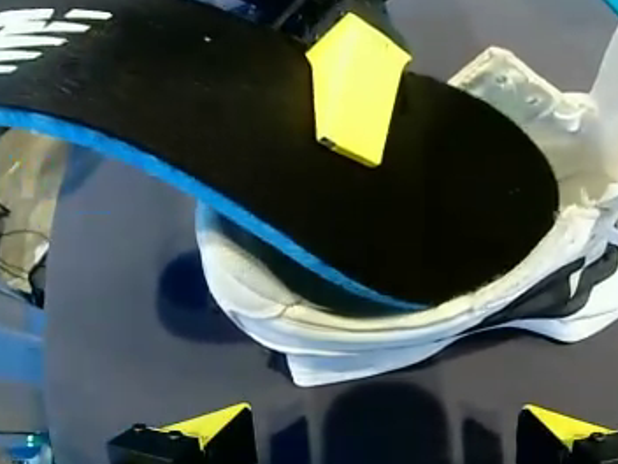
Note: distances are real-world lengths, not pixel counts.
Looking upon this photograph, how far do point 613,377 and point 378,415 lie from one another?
0.146 m

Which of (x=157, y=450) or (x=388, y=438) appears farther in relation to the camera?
(x=388, y=438)

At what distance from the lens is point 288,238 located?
8.3 cm

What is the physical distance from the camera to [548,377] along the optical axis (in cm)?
16.2

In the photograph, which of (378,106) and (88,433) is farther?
(88,433)

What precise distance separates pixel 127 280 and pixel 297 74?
208 millimetres

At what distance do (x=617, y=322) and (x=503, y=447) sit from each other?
107 mm

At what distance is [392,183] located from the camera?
0.096 m

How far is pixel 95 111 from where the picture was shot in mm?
66

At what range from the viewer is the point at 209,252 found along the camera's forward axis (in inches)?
4.00

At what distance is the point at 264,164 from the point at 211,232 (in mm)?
30

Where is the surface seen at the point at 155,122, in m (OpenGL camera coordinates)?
(-0.034, 0.024, -0.073)

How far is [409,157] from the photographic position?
0.100 meters

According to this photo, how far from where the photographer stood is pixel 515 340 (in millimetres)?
175

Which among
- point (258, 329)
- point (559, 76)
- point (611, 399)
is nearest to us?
point (258, 329)

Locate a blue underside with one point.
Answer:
(167, 174)

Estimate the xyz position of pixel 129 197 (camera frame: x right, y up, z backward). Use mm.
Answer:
(-146, 31, -272)

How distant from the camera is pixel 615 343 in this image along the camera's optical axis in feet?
0.517
